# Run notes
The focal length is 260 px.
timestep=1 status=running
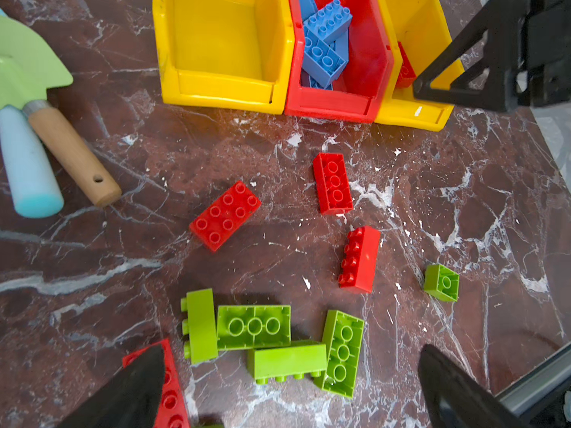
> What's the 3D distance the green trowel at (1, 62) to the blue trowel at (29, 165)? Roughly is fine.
The distance from the green trowel at (1, 62) to the blue trowel at (29, 165) is 0.09 m.
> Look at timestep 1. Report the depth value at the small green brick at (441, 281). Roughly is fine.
In camera coordinates, the small green brick at (441, 281) has a depth of 0.30 m.
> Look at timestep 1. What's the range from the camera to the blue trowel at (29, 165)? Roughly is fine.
The photo places the blue trowel at (29, 165) at a depth of 0.19 m.
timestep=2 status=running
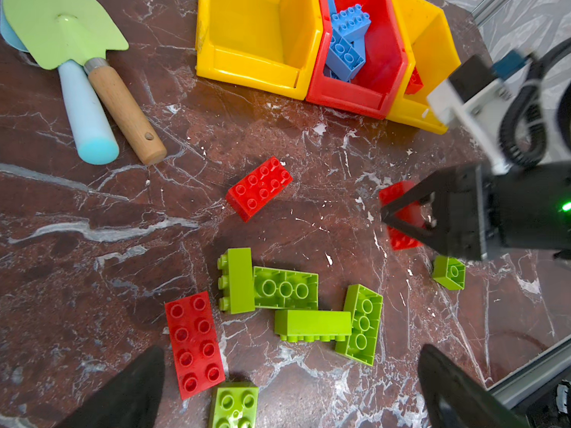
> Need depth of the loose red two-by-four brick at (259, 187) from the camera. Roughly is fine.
The loose red two-by-four brick at (259, 187) has a depth from the camera of 0.25 m.
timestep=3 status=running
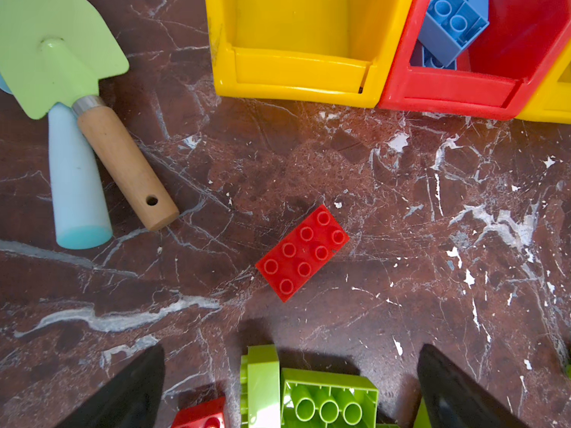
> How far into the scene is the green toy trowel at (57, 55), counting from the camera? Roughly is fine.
The estimated depth of the green toy trowel at (57, 55) from the camera is 0.17 m.
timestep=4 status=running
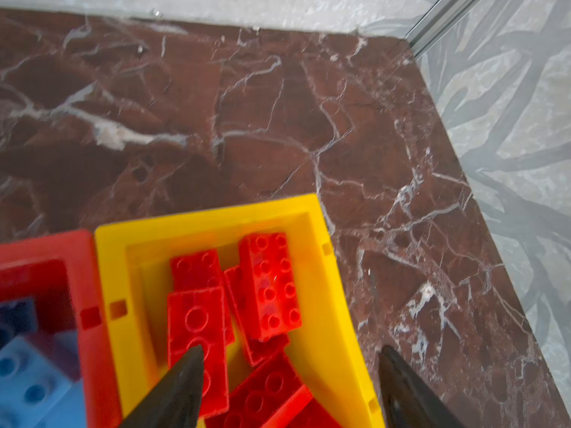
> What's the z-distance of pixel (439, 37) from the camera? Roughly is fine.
Along the camera's viewing axis, pixel (439, 37) is 0.42 m out.
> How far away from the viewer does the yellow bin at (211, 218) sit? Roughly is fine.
In camera coordinates, the yellow bin at (211, 218) has a depth of 0.14 m.
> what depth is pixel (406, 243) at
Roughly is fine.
Pixel (406, 243) lies at roughly 0.30 m from the camera.
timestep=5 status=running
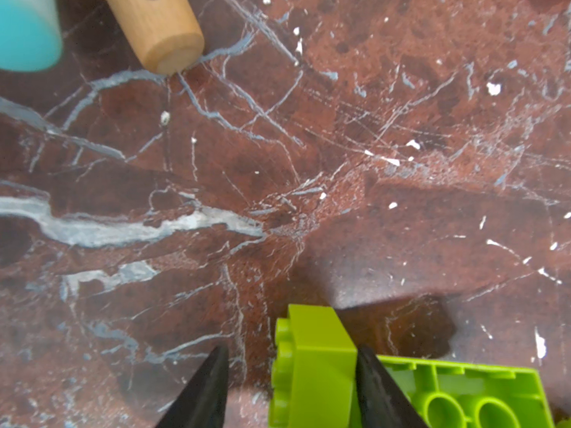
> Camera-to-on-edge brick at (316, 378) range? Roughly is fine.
The on-edge brick at (316, 378) lies at roughly 0.08 m from the camera.
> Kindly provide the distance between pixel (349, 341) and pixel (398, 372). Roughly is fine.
Taking depth into account, pixel (349, 341) and pixel (398, 372) are 0.03 m apart.
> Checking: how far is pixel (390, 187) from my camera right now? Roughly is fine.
The photo places pixel (390, 187) at a depth of 0.11 m.
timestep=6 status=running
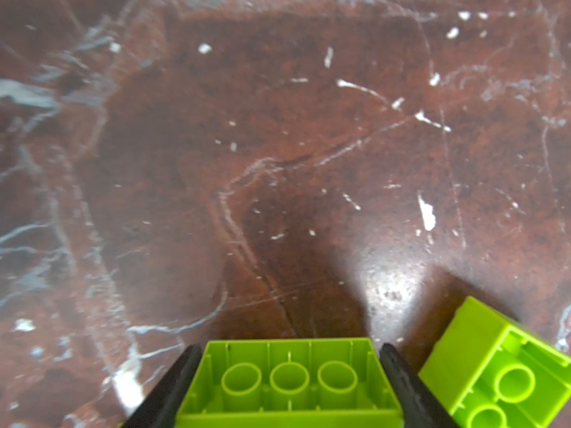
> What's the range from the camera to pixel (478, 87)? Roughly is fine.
The camera sees pixel (478, 87) at a depth of 0.09 m.
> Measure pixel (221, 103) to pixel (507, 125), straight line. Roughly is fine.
Measured in 3D, the distance from pixel (221, 103) to pixel (507, 125) is 0.10 m.
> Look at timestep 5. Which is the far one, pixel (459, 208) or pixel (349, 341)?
Seen from the camera, of pixel (459, 208) and pixel (349, 341) the further one is pixel (459, 208).
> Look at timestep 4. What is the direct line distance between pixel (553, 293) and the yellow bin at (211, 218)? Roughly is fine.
The segment joining pixel (553, 293) and the yellow bin at (211, 218) has a length of 0.52 m.
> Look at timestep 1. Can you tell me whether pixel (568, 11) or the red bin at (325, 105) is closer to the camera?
In the comparison between pixel (568, 11) and the red bin at (325, 105), the closer to the camera is pixel (568, 11).
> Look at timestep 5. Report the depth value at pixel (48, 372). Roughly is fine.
The distance between the lens and pixel (48, 372) is 0.10 m.
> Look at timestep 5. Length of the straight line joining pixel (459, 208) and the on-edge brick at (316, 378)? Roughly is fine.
The Euclidean distance from pixel (459, 208) to the on-edge brick at (316, 378) measures 0.09 m.
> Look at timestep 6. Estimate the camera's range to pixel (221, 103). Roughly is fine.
Pixel (221, 103) sits 0.09 m from the camera.
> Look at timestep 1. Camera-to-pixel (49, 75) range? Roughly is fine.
Along the camera's viewing axis, pixel (49, 75) is 0.22 m out.
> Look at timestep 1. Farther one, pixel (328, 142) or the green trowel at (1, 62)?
Between pixel (328, 142) and the green trowel at (1, 62), the object deeper in the scene is pixel (328, 142).
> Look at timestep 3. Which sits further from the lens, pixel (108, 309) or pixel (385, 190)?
For pixel (385, 190) versus pixel (108, 309), the deeper object is pixel (385, 190).
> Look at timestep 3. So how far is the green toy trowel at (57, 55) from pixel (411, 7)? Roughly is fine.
Measured point to point, the green toy trowel at (57, 55) and pixel (411, 7) are 0.23 m apart.
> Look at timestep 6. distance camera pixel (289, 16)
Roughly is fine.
The range from the camera to pixel (289, 16) is 0.09 m.
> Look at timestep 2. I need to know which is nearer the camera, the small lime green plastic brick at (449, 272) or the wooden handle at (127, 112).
Of the two, the small lime green plastic brick at (449, 272) and the wooden handle at (127, 112), the one nearest the camera is the wooden handle.
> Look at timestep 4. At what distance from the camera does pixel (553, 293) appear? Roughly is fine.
Relative to the camera, pixel (553, 293) sits at a depth of 0.38 m.
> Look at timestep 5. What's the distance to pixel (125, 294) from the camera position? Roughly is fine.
Pixel (125, 294) appears at a camera distance of 0.10 m.
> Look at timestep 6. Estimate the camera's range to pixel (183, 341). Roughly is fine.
Pixel (183, 341) has a depth from the camera of 0.11 m.
